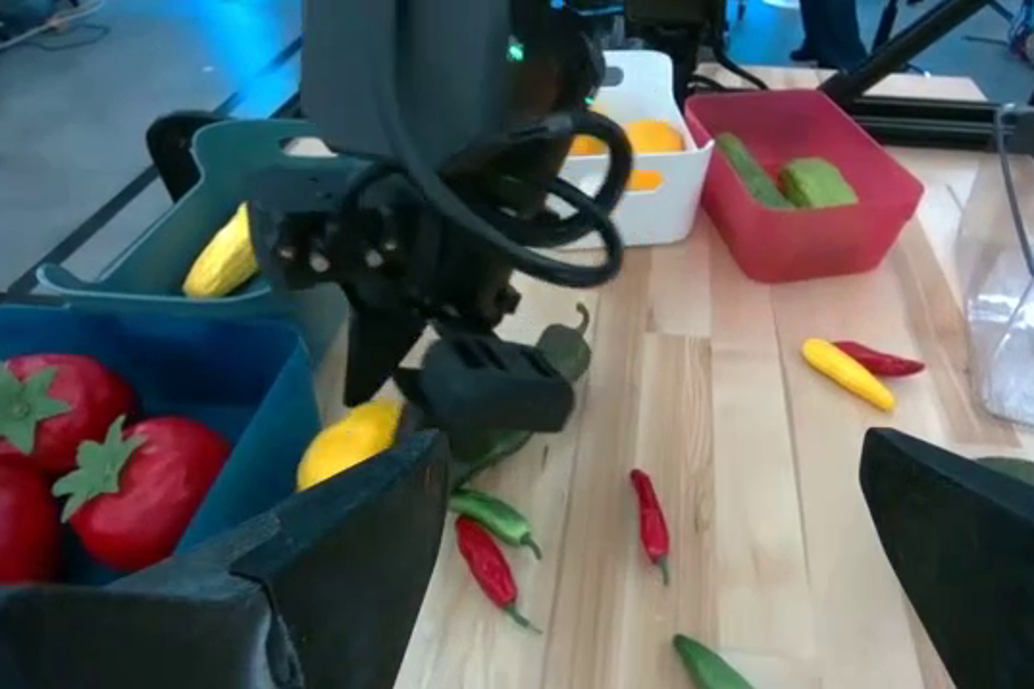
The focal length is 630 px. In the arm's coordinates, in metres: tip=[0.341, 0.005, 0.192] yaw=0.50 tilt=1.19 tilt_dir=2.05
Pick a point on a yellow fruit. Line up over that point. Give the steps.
Yellow fruit: pixel (222, 268)
Spot straight below the gripper: below the picture
Error right in the picture ≈ -0.260 m
Error up in the picture ≈ 0.283 m
Picture right, in the arm's axes = (cos(yaw), sin(yaw)) = (cos(0.50), sin(0.50)) = (0.878, 0.479)
Picture up, in the arm's axes = (-sin(yaw), cos(yaw)) = (-0.479, 0.878)
Move = error right · picture right + error up · picture up = -0.260 · (0.878, 0.479) + 0.283 · (-0.479, 0.878) = (-0.364, 0.124) m
Target = tip + move = (0.341, 0.005) + (-0.364, 0.124) = (-0.023, 0.129) m
Distance to move = √((-0.364)² + 0.124²) = 0.385 m
Lined up to begin with (within 0.02 m)? 0.385 ≥ 0.02, so no
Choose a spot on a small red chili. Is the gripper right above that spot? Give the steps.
Small red chili: pixel (890, 366)
Spot straight below the gripper: below the picture
Error right in the picture ≈ 0.177 m
Error up in the picture ≈ 0.214 m
Picture right, in the arm's axes = (cos(yaw), sin(yaw)) = (cos(0.50), sin(0.50)) = (0.878, 0.479)
Picture up, in the arm's axes = (-sin(yaw), cos(yaw)) = (-0.479, 0.878)
Move = error right · picture right + error up · picture up = 0.177 · (0.878, 0.479) + 0.214 · (-0.479, 0.878) = (0.053, 0.273) m
Target = tip + move = (0.341, 0.005) + (0.053, 0.273) = (0.394, 0.278) m
Distance to move = √(0.053² + 0.273²) = 0.278 m
Lined up (within 0.02 m)? 0.278 ≥ 0.02, so no
